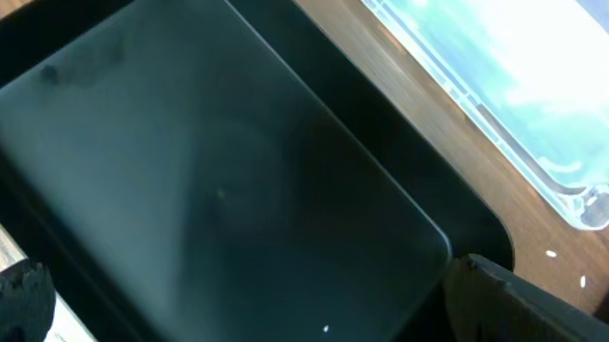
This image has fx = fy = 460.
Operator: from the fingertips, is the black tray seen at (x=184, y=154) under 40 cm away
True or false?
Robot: true
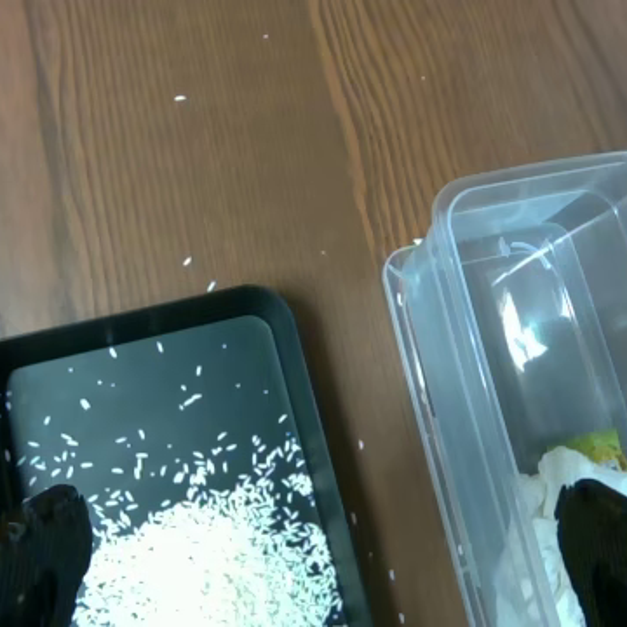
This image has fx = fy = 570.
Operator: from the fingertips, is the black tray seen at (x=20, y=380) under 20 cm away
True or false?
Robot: false
